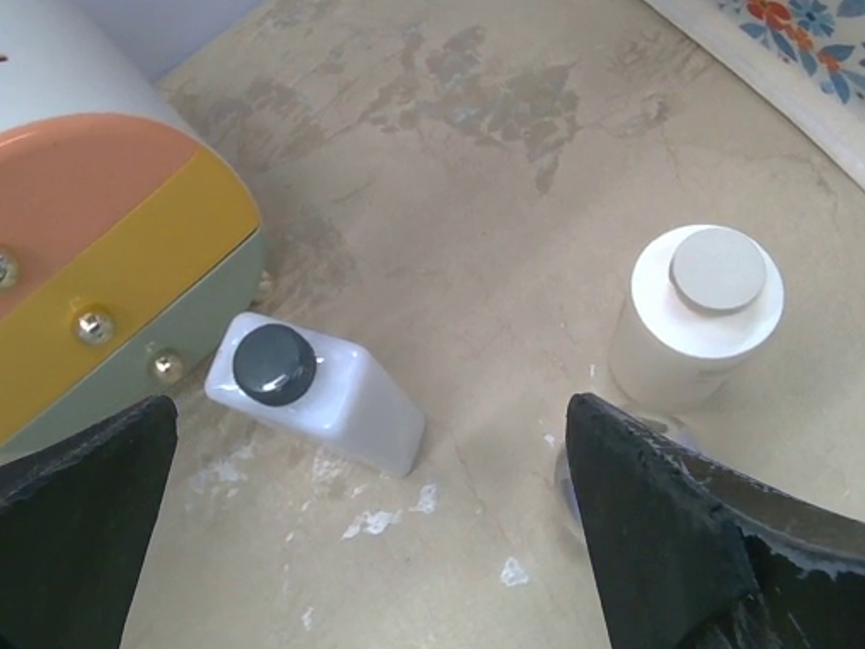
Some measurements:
[request] Wider than 2 cm? I mean the black cap. Write 1 for yes and 0 for no.
[reply] 1
[request] How much jaw opening does the bottle at <303, 380> require?
[reply] Approx. 4.6 cm.
